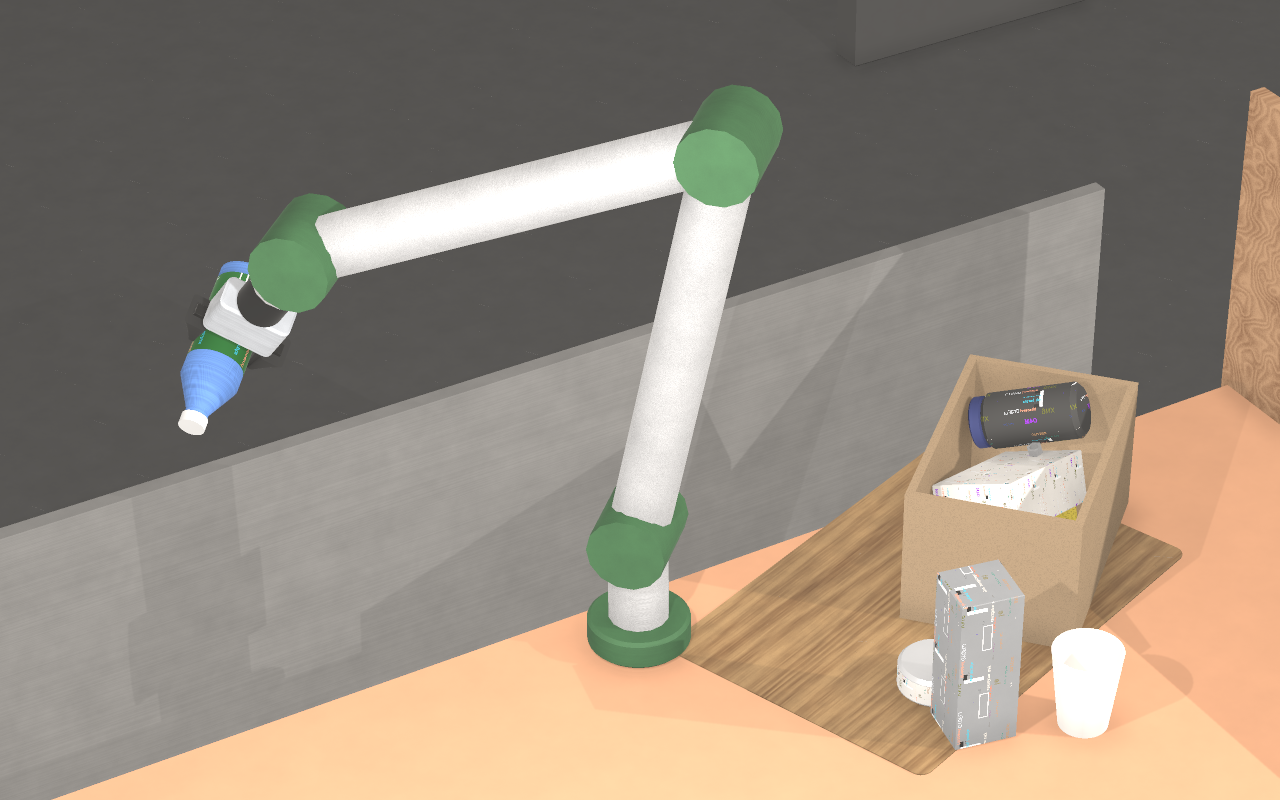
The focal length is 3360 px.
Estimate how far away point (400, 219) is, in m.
3.456
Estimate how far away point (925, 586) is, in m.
3.767
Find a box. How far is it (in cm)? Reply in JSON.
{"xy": [1022, 482], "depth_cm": 376.4}
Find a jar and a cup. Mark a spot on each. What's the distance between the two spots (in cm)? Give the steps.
Jar: pixel (1030, 415), depth ~ 386.5 cm
Cup: pixel (1086, 679), depth ~ 356.6 cm
Difference across the image ~ 28.0 cm
Depth difference = 386.5 - 356.6 = 29.9 cm
Straight-line distance = sqrt(difference across the image**2 + depth difference**2) = sqrt(28.0**2 + 29.9**2) = 41.0 cm
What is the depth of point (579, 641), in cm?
377.6
